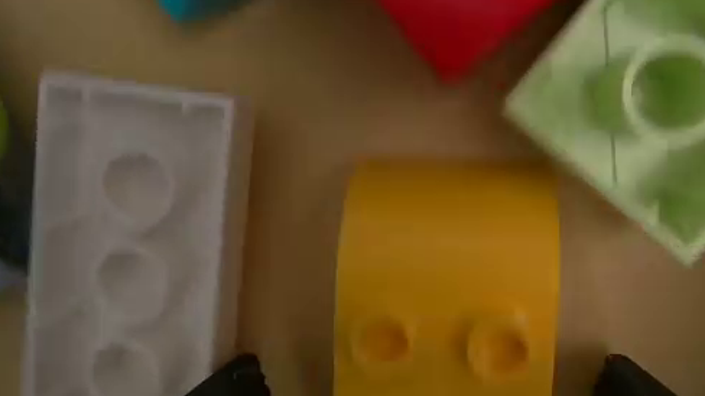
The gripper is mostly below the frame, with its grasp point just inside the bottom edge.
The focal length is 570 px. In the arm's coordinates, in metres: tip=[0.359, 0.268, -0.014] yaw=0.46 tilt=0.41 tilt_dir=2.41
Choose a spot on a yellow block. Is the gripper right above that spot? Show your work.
Yellow block: pixel (450, 249)
Spot straight below the gripper: (428, 386)
Offset right in the image ≈ 0.005 m
Offset up in the image ≈ 0.026 m
Image right, in the arm's axes = (cos(yaw), sin(yaw)) = (cos(0.46), sin(0.46)) = (0.896, 0.444)
Image up, in the arm's axes = (-sin(yaw), cos(yaw)) = (-0.444, 0.896)
Move = offset right × image right + offset up × image up = 0.005 × (0.896, 0.444) + 0.026 × (-0.444, 0.896) = (-0.007, 0.026) m
Target = tip + move = (0.359, 0.268) + (-0.007, 0.026) = (0.352, 0.294) m
Length of the move = √((-0.007)² + 0.026²) = 0.027 m
Lined up (within 0.02 m)? 0.027 ≥ 0.02, so no
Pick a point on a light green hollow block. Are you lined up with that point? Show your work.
Light green hollow block: pixel (684, 83)
Spot straight below the gripper: (428, 386)
Offset right in the image ≈ 0.038 m
Offset up in the image ≈ 0.049 m
Image right, in the arm's axes = (cos(yaw), sin(yaw)) = (cos(0.46), sin(0.46)) = (0.896, 0.444)
Image up, in the arm's axes = (-sin(yaw), cos(yaw)) = (-0.444, 0.896)
Move = offset right × image right + offset up × image up = 0.038 × (0.896, 0.444) + 0.049 × (-0.444, 0.896) = (0.012, 0.061) m
Target = tip + move = (0.359, 0.268) + (0.012, 0.061) = (0.371, 0.329) m
Length of the move = √(0.012² + 0.061²) = 0.062 m
Lined up (within 0.02 m)? 0.062 ≥ 0.02, so no
